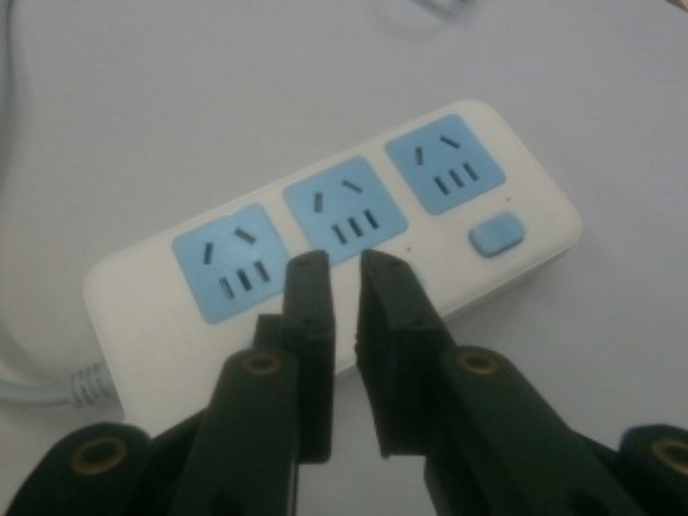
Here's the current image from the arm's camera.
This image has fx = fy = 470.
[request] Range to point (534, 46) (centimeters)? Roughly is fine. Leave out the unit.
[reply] 24
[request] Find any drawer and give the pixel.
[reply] No drawer in this image.
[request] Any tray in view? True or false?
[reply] False.
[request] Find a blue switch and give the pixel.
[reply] (497, 233)
